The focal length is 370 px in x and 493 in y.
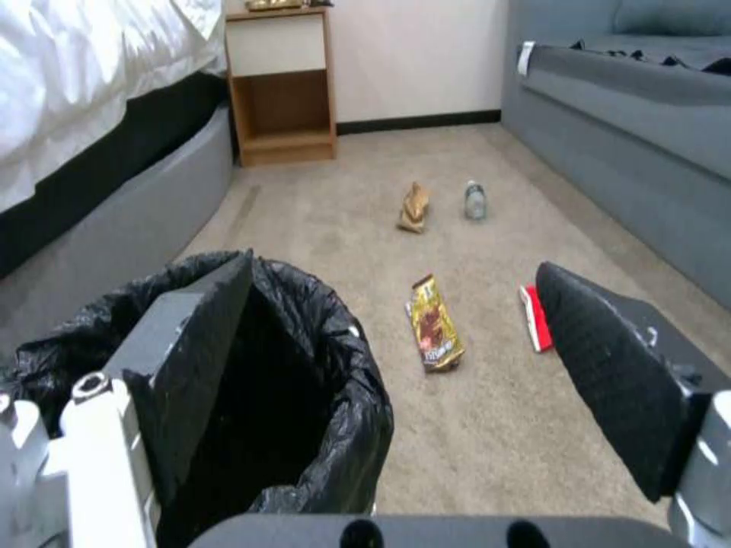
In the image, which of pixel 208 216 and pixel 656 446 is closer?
pixel 656 446

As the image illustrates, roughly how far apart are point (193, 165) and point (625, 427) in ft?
3.847

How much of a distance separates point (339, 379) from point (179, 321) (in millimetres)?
198

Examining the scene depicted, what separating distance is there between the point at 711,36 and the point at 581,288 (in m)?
1.518

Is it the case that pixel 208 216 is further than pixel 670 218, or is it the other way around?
pixel 208 216

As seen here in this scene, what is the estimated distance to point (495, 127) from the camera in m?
1.805

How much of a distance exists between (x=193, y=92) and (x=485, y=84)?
1324mm

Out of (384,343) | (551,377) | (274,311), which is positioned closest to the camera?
(274,311)

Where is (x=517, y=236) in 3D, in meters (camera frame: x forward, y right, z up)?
(1.001, 0.405, 0.075)

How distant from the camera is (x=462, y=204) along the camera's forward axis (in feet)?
3.844

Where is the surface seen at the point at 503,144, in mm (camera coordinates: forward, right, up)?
(1596, 587, 418)

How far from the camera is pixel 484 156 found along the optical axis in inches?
58.73

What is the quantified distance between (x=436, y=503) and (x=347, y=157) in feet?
4.153

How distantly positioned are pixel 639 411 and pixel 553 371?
61.8 cm

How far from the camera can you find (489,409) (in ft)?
1.937

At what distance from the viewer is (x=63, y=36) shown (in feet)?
1.988

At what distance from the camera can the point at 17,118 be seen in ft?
1.681

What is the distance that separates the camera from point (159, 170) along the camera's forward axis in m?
0.948

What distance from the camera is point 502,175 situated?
132.9 cm

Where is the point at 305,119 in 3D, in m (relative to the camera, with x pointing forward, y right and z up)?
(1.737, -0.291, 0.543)

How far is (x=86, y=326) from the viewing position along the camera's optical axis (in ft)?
0.996

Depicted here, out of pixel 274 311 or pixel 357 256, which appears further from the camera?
pixel 357 256

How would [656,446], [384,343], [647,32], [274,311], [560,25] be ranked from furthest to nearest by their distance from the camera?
[560,25] > [647,32] > [384,343] > [274,311] > [656,446]
